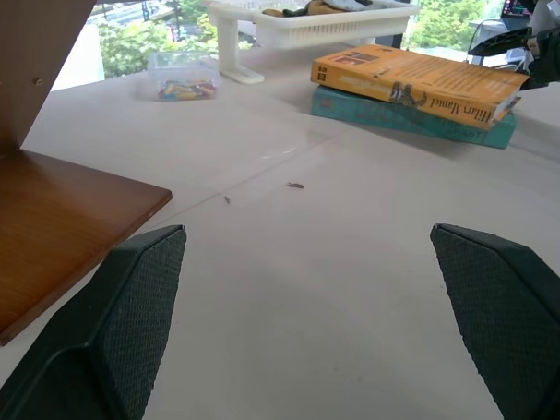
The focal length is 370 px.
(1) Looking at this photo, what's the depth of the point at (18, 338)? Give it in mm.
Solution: About 195 millimeters.
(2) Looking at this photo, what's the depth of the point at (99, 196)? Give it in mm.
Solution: About 297 millimeters.
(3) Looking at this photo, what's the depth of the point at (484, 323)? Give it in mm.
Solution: About 79 millimeters.
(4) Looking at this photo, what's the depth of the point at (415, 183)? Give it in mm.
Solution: About 351 millimeters.
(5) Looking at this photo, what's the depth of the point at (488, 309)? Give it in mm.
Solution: About 78 millimeters.
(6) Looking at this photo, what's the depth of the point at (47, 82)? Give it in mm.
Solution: About 295 millimeters.
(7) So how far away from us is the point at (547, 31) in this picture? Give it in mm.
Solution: About 442 millimeters.
